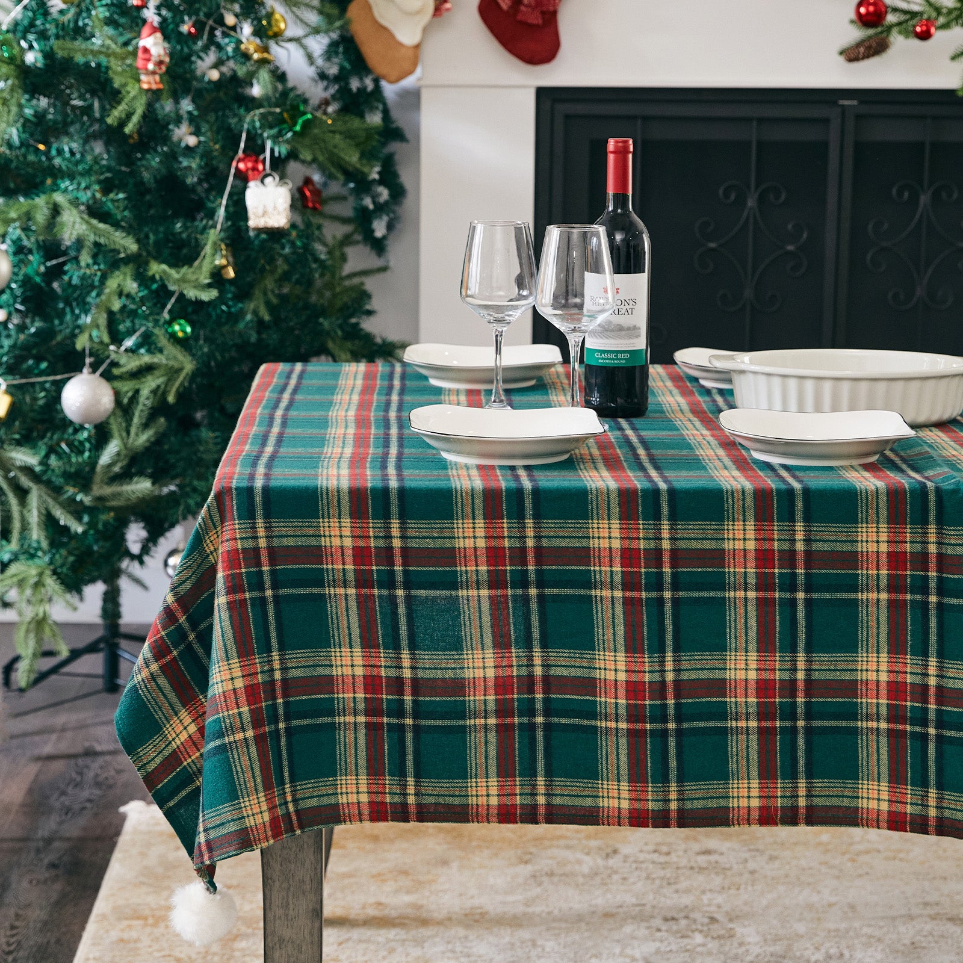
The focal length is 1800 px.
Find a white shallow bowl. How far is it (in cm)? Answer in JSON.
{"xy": [505, 433], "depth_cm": 185.5}
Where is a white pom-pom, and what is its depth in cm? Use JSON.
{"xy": [202, 913], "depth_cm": 182.5}
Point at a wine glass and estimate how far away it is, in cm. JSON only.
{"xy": [498, 280], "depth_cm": 189.1}
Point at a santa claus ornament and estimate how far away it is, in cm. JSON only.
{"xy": [151, 57], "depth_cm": 264.7}
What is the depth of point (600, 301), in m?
1.904
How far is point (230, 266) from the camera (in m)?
2.853
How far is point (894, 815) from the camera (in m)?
1.779
